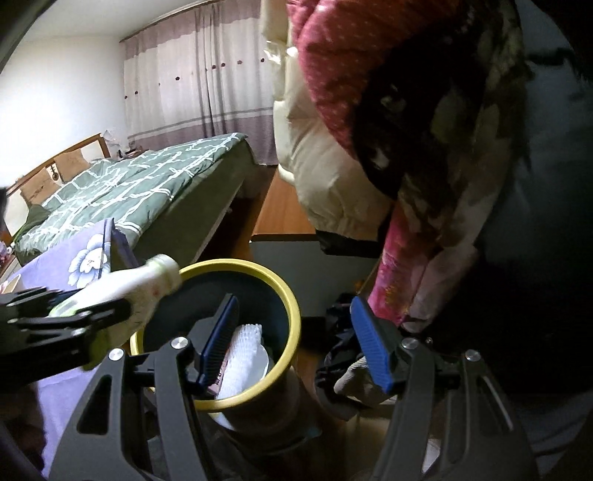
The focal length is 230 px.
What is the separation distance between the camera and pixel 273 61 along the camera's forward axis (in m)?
0.22

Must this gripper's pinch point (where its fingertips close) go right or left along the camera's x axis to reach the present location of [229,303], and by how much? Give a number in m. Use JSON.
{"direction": "left", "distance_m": 0.033}

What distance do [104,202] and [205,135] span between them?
2063 millimetres

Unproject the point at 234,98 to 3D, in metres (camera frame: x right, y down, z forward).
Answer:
(-0.742, -1.807, 2.367)

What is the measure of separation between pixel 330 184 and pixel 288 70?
0.13m

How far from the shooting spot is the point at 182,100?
2.35 metres

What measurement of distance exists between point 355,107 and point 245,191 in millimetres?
2224

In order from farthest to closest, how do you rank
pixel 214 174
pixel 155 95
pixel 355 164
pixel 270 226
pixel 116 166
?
pixel 155 95 > pixel 116 166 > pixel 214 174 > pixel 270 226 > pixel 355 164

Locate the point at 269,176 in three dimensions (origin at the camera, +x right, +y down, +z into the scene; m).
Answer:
(-0.282, -0.773, 2.577)

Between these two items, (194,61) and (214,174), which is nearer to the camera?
(214,174)

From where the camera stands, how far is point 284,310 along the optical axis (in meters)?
0.29

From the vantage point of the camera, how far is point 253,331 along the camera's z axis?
1.166 feet

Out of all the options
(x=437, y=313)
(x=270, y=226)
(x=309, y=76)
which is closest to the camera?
(x=309, y=76)

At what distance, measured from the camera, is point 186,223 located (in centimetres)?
102.1

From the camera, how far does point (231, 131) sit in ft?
8.54

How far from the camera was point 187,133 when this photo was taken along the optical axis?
2.61 m

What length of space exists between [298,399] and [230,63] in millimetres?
3157

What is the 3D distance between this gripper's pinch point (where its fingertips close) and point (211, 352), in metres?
0.06

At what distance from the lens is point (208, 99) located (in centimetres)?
236.7

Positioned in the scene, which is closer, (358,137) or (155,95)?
(358,137)

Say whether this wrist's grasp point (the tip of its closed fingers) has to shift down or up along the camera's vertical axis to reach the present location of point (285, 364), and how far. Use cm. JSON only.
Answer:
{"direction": "down", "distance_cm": 9.0}

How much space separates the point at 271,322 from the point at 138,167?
1.81 m

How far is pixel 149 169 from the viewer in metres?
1.34

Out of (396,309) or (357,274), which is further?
(357,274)

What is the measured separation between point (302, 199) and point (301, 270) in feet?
1.47

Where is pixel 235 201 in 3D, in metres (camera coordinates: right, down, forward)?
(-0.572, -0.408, 2.153)

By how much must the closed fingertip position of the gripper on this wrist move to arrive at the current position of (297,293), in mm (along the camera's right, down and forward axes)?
(12, 128, 597)
